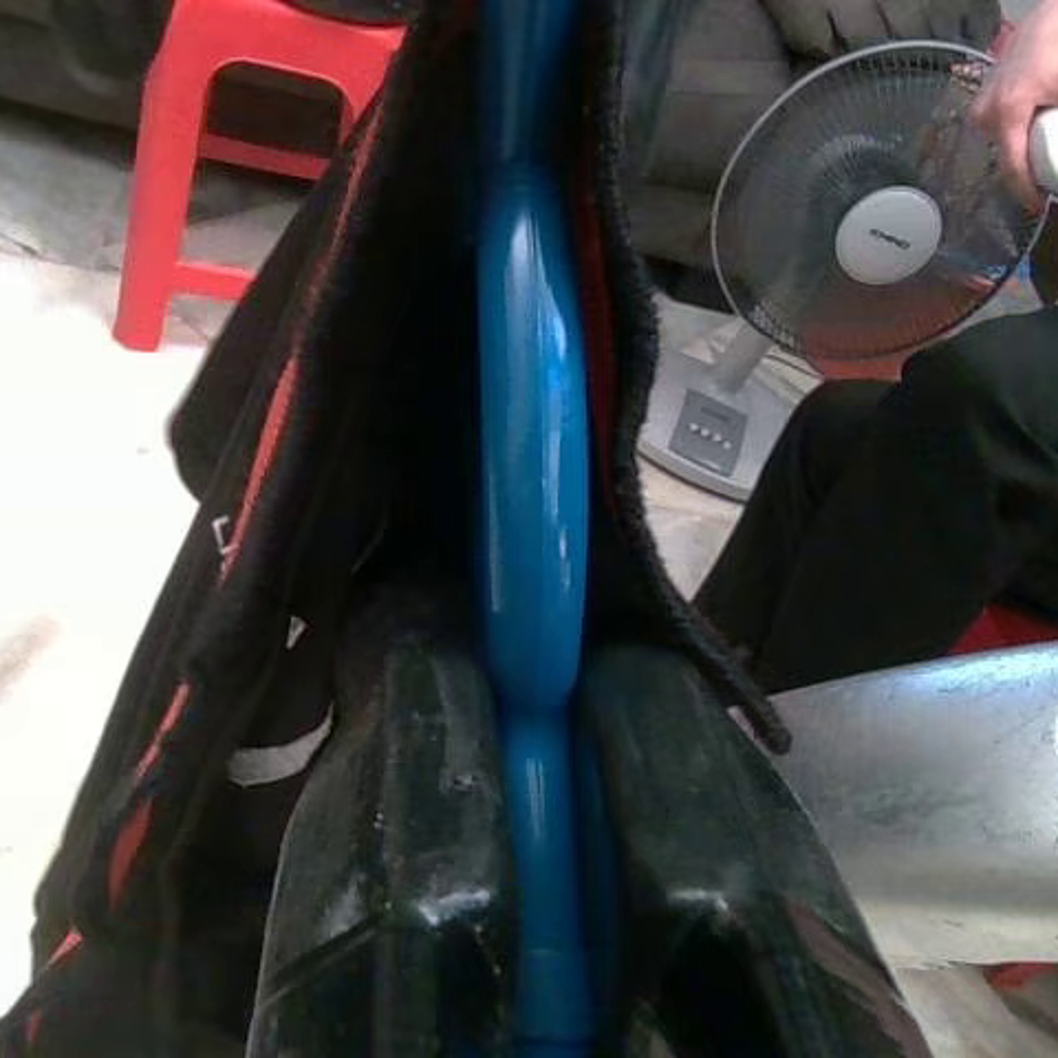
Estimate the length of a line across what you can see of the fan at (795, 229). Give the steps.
Real size ≈ 30.7 cm
Opposite edges: (734, 152), (893, 352)
Size in pixels = √((893 - 734)² + (352 - 152)²) = 256 px
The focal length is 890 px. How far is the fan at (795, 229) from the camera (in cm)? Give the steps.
Depth = focal length · real size / size in pixels = 890 · 30.7 / 256 = 106.7 cm
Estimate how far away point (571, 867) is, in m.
0.07
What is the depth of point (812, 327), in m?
1.07
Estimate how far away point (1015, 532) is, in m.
0.56
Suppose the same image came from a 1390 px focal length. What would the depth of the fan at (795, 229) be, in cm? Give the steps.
Depth = focal length · real size / size in pixels = 1390 · 30.7 / 256 = 166.7 cm
